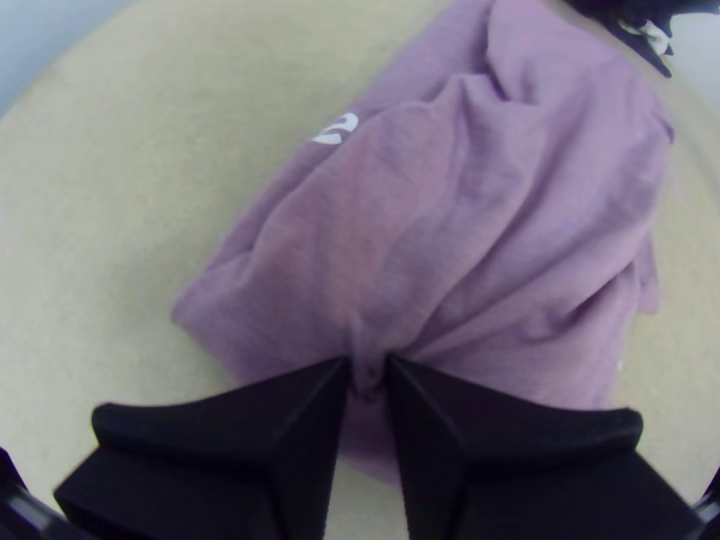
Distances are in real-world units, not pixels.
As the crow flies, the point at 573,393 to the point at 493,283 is 5.5 centimetres.
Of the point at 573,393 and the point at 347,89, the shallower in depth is the point at 573,393.
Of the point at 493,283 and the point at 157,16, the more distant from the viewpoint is the point at 157,16.
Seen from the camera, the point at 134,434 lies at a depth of 3.7 centimetres.
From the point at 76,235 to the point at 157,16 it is 15.9 centimetres.
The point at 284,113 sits 13.9 centimetres from the camera.
